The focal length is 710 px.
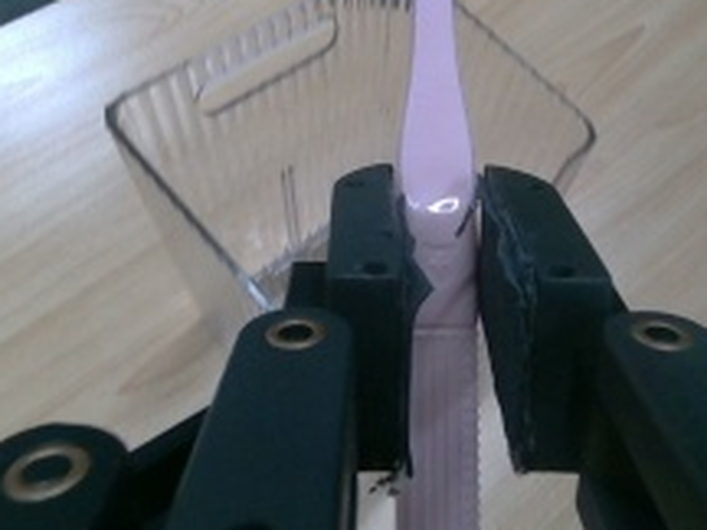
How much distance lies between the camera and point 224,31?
0.374 meters

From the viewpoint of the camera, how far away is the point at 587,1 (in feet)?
1.288

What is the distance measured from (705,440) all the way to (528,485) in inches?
8.15

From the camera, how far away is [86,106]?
1.128 feet

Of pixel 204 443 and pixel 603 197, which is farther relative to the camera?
pixel 603 197

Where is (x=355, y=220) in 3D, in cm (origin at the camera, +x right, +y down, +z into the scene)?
(0.0, -0.6, 9.4)

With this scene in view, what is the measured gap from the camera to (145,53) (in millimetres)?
363

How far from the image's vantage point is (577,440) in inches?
3.30

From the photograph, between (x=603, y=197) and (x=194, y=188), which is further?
(x=603, y=197)

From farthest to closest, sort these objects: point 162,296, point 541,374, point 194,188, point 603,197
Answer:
point 603,197 → point 162,296 → point 194,188 → point 541,374

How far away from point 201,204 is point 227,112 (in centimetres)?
3.6

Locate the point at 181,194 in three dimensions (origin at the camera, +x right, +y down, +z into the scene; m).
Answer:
(-0.055, -0.023, 0.231)

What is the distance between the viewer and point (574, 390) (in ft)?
0.269

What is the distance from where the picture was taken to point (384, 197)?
9.9 cm

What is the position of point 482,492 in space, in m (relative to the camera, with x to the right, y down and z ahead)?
(0.046, 0.081, 0.253)

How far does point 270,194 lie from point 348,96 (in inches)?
1.85

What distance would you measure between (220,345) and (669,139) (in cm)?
23.5

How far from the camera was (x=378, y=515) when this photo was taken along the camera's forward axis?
0.248 metres

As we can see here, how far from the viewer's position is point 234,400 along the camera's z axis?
0.220 feet

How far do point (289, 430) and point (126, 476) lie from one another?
0.049 feet

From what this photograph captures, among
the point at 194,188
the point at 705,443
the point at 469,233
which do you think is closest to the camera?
the point at 705,443

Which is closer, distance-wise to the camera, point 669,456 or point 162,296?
point 669,456
